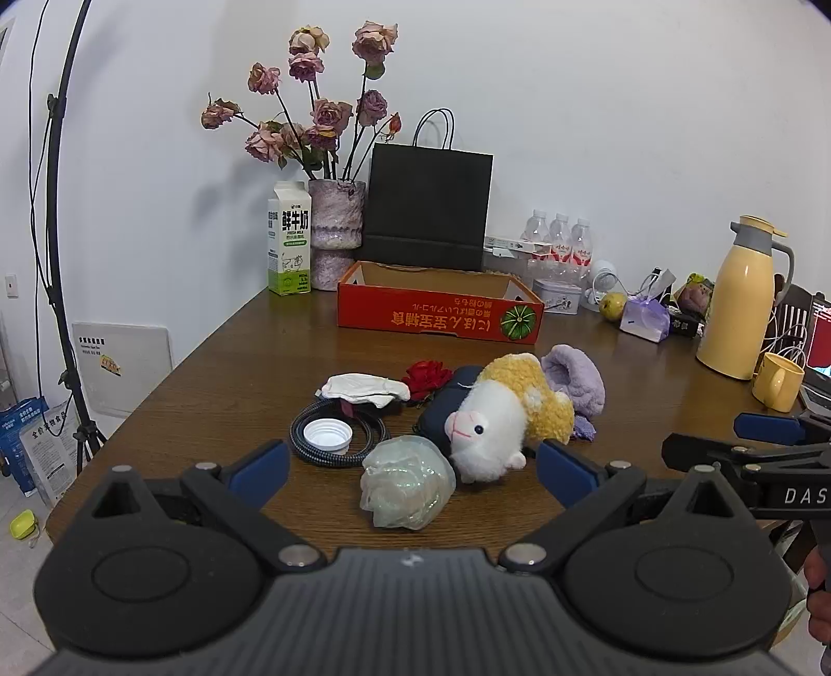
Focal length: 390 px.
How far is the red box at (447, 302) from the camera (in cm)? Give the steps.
Physical span: about 32.6 cm
Opposite edges: (337, 291), (543, 313)
Span in the image = sqrt((543 - 337)^2 + (313 - 291)^2) = 207 px
Distance from the camera = focal length * physical span / span in the image = 390 * 32.6 / 207 = 61.4 cm
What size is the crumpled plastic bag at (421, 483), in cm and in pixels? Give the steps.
Physical span: about 6.1 cm
Opposite edges: (360, 479), (455, 486)
Span in the image = sqrt((455 - 360)^2 + (486 - 479)^2) = 95 px
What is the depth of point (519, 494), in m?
0.29
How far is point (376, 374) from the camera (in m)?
0.47
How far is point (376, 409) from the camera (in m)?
0.39
